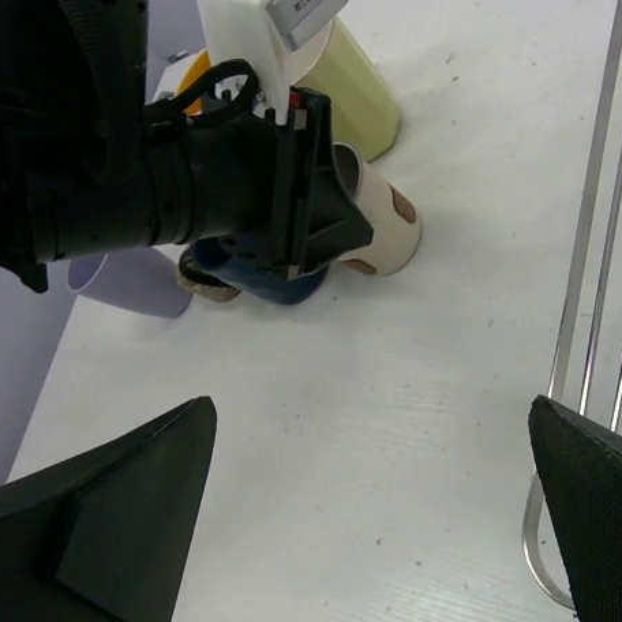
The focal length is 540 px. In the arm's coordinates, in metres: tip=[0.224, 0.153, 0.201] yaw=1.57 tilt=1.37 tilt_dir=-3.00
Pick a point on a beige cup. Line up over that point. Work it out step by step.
Beige cup: pixel (394, 218)
Where the gripper would land: (578, 494)
Gap right in the picture ≈ -0.083 m
Gap up in the picture ≈ 0.193 m
Picture right, in the arm's axes = (cos(yaw), sin(yaw)) = (cos(1.57), sin(1.57)) = (0.001, 1.000)
Picture up, in the arm's axes = (-sin(yaw), cos(yaw)) = (-1.000, 0.001)
Move = gap right · picture right + gap up · picture up = -0.083 · (0.001, 1.000) + 0.193 · (-1.000, 0.001) = (-0.193, -0.083) m
New position = tip + move = (0.224, 0.153) + (-0.193, -0.083) = (0.031, 0.070) m
Distance to move = √((-0.193)² + (-0.083)²) = 0.210 m
Lined up before the move (within 0.02 m)? 0.210 ≥ 0.02, so no
